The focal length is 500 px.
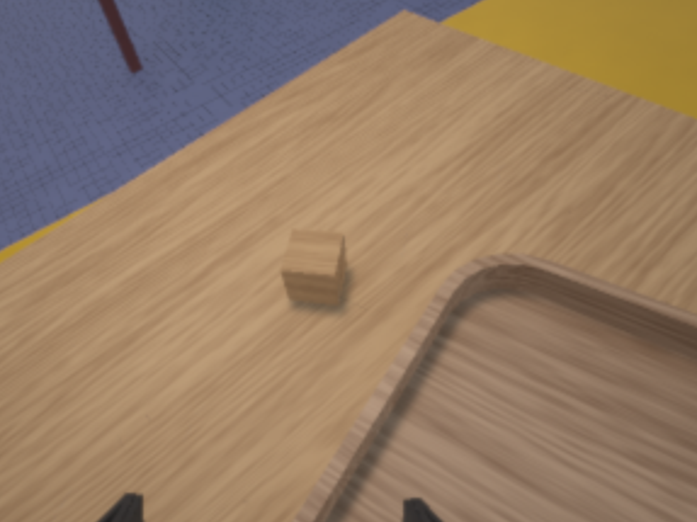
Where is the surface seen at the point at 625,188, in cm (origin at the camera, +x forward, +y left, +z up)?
(30.4, -15.0, 4.0)

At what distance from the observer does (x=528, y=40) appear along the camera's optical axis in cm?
40.0

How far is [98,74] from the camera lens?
1715 millimetres

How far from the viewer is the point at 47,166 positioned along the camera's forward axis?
1.422 m

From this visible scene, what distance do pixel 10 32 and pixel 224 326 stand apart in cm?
243.1

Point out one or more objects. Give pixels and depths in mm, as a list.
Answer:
- tray (605, 520): 199 mm
- block (314, 265): 247 mm

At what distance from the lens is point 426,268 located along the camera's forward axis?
0.277m

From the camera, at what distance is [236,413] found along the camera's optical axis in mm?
230

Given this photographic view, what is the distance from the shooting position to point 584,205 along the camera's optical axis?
0.977 feet

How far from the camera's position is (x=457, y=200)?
12.03 inches

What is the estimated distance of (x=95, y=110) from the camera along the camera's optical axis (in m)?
1.579

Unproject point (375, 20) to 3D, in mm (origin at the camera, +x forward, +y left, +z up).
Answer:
(1765, -70, 825)
